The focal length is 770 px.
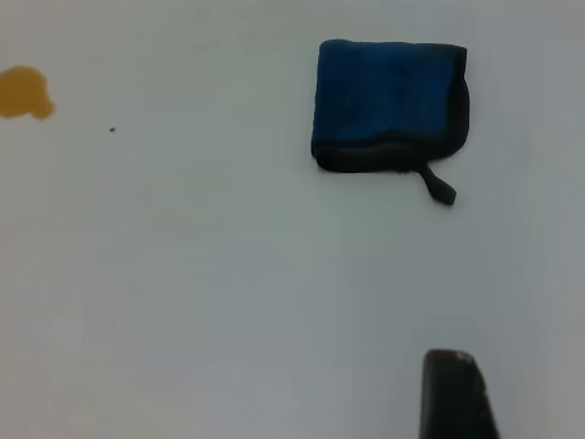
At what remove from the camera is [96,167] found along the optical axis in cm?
57.8

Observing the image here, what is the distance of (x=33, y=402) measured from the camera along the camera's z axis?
1.619 ft

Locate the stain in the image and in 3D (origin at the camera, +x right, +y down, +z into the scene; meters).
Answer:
(17,93), at (-0.218, -0.100, 0.617)

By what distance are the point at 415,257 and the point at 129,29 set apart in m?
0.309

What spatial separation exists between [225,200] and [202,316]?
0.089 m

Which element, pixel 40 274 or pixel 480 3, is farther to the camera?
pixel 480 3

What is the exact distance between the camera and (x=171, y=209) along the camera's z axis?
0.556 meters

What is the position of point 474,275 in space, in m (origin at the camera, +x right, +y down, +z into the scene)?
(0.121, 0.037, 0.515)

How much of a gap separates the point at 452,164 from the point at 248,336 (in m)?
0.192

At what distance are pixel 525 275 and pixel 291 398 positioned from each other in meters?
0.174

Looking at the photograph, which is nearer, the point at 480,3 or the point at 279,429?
the point at 279,429

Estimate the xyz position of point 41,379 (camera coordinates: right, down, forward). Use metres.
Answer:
(-0.159, 0.101, 0.500)

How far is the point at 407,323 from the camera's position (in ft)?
1.644

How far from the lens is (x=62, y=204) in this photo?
564mm

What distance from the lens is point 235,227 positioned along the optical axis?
0.545m

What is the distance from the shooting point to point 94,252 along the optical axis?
0.543m

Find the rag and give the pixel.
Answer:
(389, 108)

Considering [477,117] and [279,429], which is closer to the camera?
[279,429]

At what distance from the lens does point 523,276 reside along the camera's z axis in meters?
0.512
